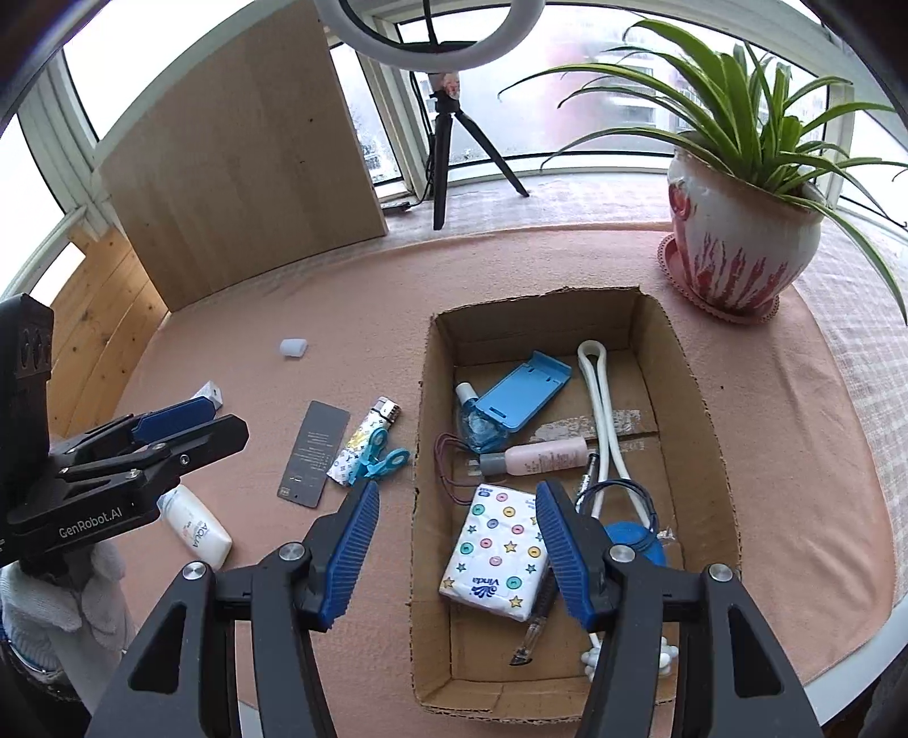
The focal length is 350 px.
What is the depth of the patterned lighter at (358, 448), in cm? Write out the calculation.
Physical size ~ 8.1 cm
Opposite edges: (336, 481), (392, 401)
Size in pixels = sqrt((392 - 336)**2 + (481 - 401)**2) = 98 px
Distance from the camera = focal length * physical size / size in pixels = 350 * 8.1 / 98 = 28.9 cm
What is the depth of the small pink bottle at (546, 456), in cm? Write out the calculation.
Physical size ~ 7.3 cm
Opposite edges: (479, 467), (587, 450)
Size in pixels = sqrt((587 - 479)**2 + (467 - 450)**2) = 109 px
Distance from the camera = focal length * physical size / size in pixels = 350 * 7.3 / 109 = 23.4 cm
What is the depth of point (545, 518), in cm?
10.4
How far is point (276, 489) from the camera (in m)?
0.280
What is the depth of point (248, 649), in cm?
19.9
